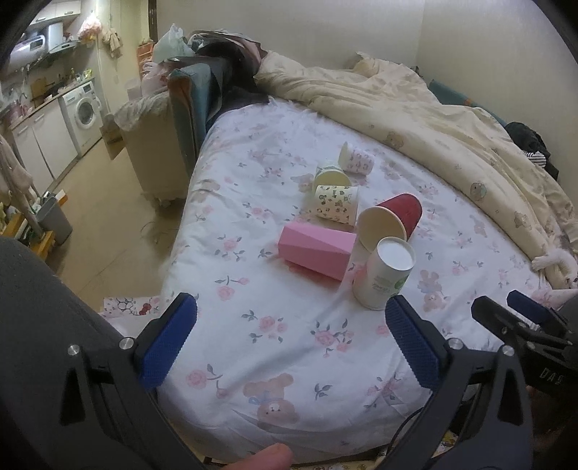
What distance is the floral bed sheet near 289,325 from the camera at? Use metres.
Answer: 0.246
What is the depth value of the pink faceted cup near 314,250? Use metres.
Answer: 0.281
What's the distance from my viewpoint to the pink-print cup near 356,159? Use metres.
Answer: 0.459
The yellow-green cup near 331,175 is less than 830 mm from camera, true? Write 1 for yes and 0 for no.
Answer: 1
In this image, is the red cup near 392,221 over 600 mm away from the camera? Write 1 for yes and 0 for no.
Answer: 0
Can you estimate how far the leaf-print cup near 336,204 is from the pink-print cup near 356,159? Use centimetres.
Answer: 18.0
